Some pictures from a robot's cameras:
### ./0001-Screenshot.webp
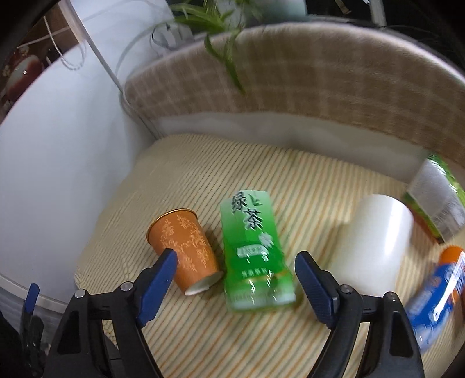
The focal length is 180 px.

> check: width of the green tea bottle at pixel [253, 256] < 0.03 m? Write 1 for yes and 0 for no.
0
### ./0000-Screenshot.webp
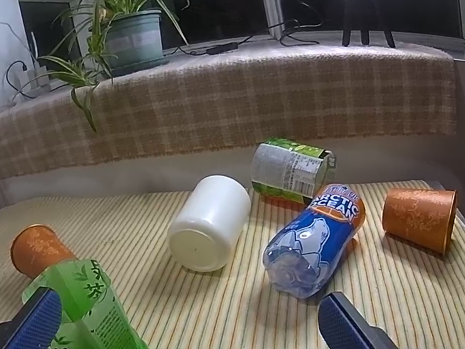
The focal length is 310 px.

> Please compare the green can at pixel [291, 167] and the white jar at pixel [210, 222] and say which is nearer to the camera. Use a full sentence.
The green can at pixel [291, 167] and the white jar at pixel [210, 222] differ in depth, and the closer of them is the white jar.
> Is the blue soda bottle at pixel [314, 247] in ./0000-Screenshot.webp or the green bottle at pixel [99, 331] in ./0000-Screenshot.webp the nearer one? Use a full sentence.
Of the green bottle at pixel [99, 331] in ./0000-Screenshot.webp and the blue soda bottle at pixel [314, 247] in ./0000-Screenshot.webp, the one nearer the lens is the green bottle.
